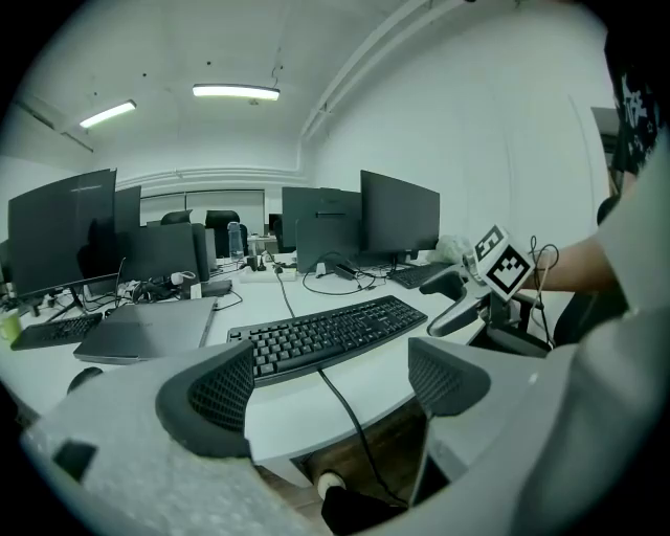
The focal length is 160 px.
depth of the spot at [274, 205] relative to the spot at [364, 328], how much more
(in m) -> Approx. 2.957 meters
Depth estimate for the spot at [450, 179], please. (in m) -> Approx. 0.958 meters
Distance of the keyboard at [325, 335] from the lens, in m? -> Approx. 0.283 meters
Compute the depth of the spot at [460, 200] in camera coordinates. (in m) -> Approx. 0.925 meters
Camera-to-spot at [380, 187] range, in m? -> Approx. 0.648 meters
is the spot at [249, 336] closer than 0.4 meters to the camera -> Yes
